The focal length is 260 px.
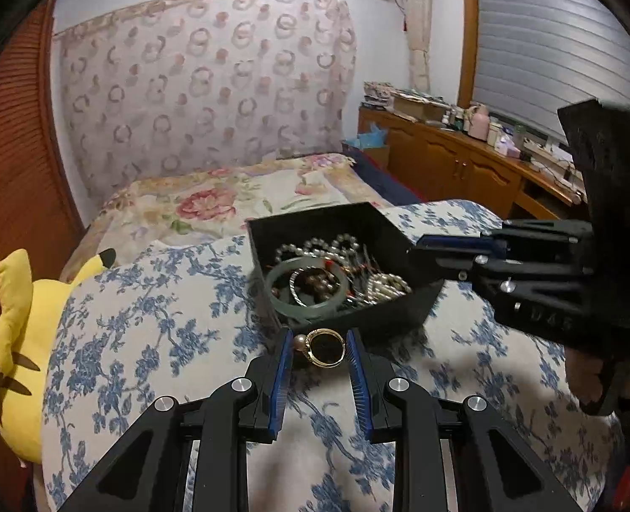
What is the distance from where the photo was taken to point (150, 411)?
58 mm

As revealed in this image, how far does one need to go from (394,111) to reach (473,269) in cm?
196.6

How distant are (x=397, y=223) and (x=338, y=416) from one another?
26.5 cm

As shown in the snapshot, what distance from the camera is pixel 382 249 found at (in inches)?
9.93

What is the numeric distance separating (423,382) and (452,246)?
0.104 meters

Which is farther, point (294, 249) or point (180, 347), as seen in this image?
point (294, 249)

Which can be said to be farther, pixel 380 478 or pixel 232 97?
pixel 232 97

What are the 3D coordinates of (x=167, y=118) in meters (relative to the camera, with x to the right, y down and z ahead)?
(-1.058, -1.005, 1.456)

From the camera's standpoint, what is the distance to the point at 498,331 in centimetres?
20.1

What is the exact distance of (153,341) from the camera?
0.618 feet

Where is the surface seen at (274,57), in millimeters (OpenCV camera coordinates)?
(-307, -1478, 1490)

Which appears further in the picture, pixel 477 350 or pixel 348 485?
pixel 477 350

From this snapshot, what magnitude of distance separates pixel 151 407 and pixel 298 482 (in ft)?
0.371

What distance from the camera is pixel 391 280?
0.225 m

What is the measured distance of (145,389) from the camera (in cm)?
15.3

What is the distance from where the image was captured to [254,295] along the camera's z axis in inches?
9.33

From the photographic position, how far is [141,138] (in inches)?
56.94
